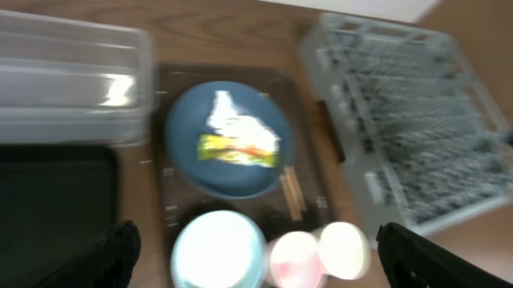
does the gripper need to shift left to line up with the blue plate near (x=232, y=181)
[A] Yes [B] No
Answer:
[A]
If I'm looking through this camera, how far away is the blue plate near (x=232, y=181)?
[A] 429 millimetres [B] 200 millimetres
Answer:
[A]
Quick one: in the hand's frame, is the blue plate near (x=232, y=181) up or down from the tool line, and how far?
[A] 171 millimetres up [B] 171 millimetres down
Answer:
[B]
